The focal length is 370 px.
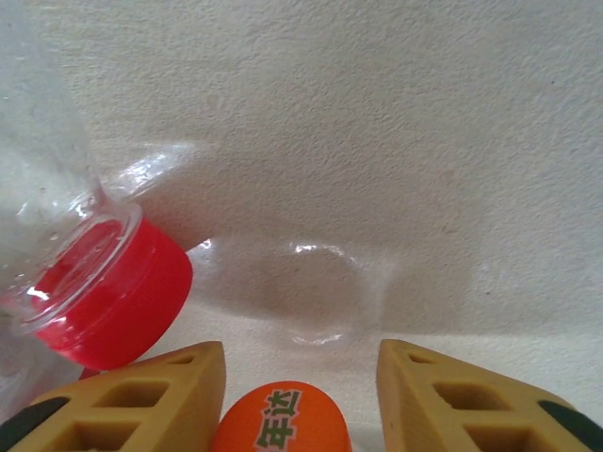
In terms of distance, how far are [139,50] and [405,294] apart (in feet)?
0.27

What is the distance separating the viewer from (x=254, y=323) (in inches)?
4.16

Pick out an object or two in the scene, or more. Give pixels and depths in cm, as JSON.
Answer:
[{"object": "orange cap", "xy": [279, 425], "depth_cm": 7.3}]

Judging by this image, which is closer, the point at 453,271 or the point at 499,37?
the point at 499,37

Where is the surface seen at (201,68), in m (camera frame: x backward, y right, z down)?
(-0.074, -0.020, -0.031)

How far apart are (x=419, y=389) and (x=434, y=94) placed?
5.5 cm

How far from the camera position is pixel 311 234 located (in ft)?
0.29

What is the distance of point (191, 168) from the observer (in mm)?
85

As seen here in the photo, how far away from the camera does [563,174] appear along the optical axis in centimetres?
7.5

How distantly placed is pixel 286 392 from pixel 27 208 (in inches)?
3.20

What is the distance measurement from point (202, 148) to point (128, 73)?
0.02m

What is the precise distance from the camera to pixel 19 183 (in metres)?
0.09

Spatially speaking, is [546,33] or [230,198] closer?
[546,33]

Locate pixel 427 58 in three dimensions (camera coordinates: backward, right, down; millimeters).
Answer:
(-68, 24, -30)

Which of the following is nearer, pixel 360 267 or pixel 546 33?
pixel 546 33

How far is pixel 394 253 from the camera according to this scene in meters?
0.09

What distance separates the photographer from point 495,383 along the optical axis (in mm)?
69

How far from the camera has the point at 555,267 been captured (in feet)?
0.28
